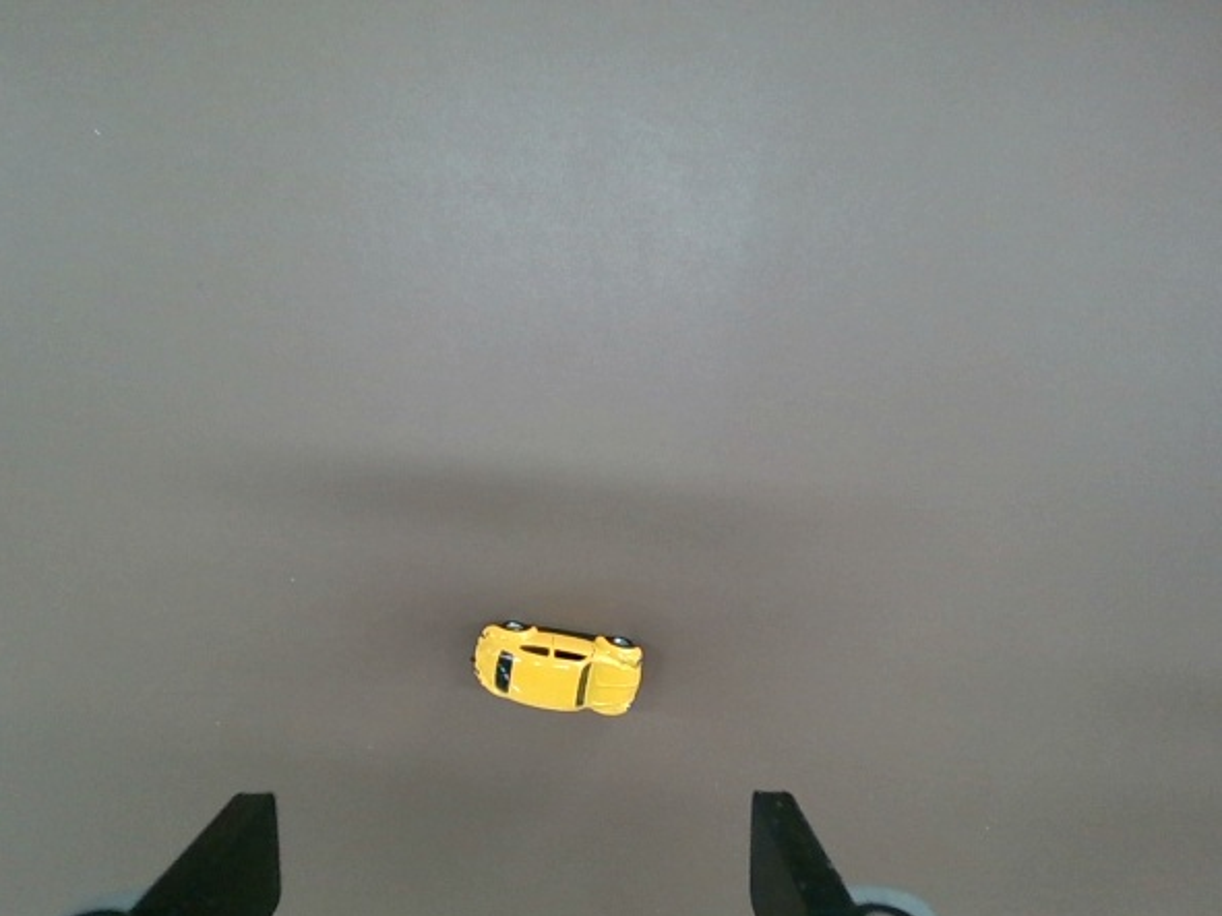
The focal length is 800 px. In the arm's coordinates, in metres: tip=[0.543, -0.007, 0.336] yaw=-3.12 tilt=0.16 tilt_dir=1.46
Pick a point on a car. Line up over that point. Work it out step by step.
Car: pixel (557, 670)
Spot straight below the gripper: (560, 469)
Gap right in the picture ≈ -0.004 m
Gap up in the picture ≈ -0.116 m
Picture right, in the arm's axes = (cos(yaw), sin(yaw)) = (cos(-3.12), sin(-3.12)) = (-1.000, -0.022)
Picture up, in the arm's axes = (-sin(yaw), cos(yaw)) = (0.022, -1.000)
Move = gap right × picture right + gap up × picture up = -0.004 × (-1.000, -0.022) + (-0.116) × (0.022, -1.000) = (0.001, 0.116) m
Target = tip + move = (0.543, -0.007) + (0.001, 0.116) = (0.544, 0.109) m
Length of the move = √(0.001² + 0.116²) = 0.116 m
Lined up already (within 0.02 m)? 0.116 ≥ 0.02, so no
